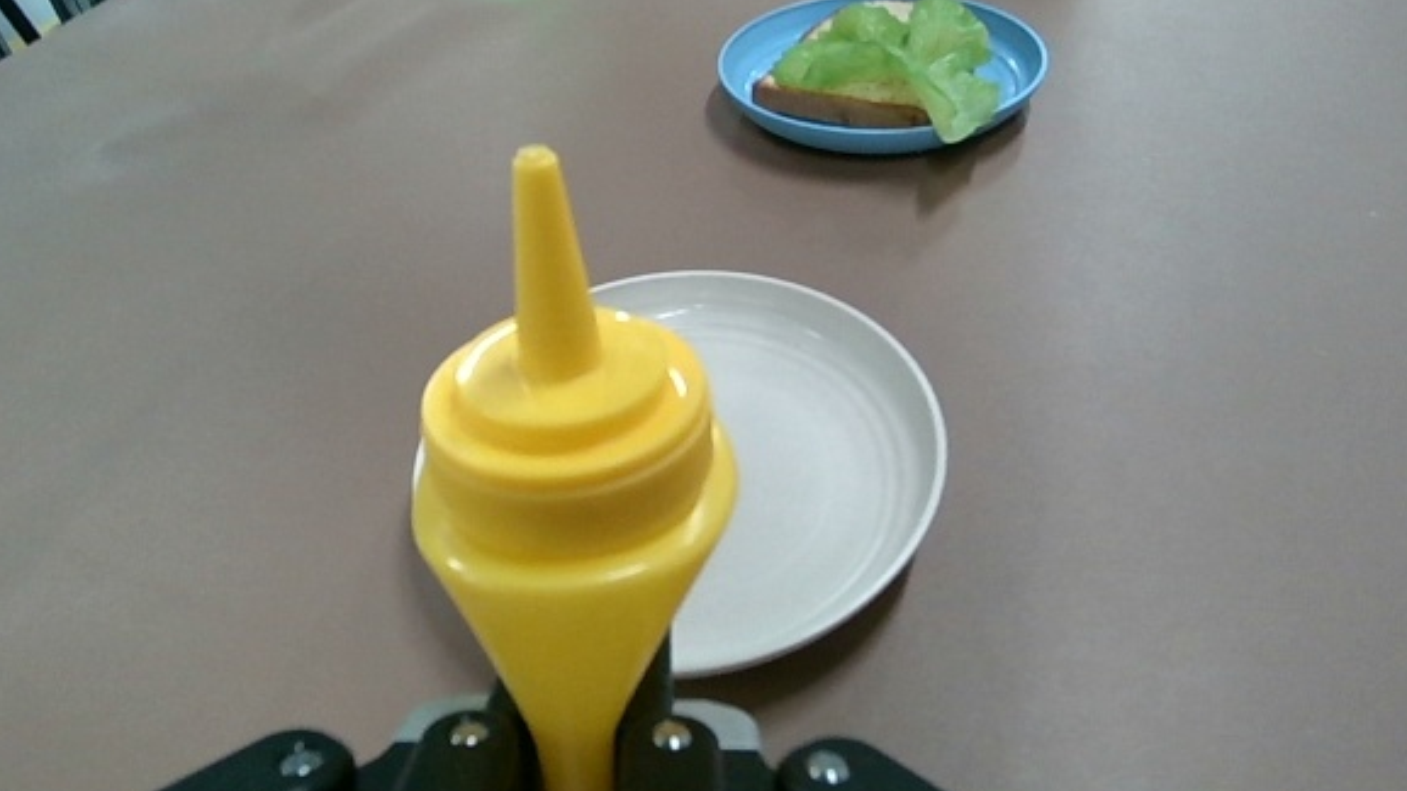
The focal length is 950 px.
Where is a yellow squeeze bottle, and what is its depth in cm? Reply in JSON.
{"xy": [575, 485], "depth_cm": 10.9}
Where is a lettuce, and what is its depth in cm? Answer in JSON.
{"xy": [875, 54], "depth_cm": 54.9}
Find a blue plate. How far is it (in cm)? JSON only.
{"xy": [1021, 59], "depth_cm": 57.2}
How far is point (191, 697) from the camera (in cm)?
32.3
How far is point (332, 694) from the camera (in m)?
0.318
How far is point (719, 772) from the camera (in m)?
0.111
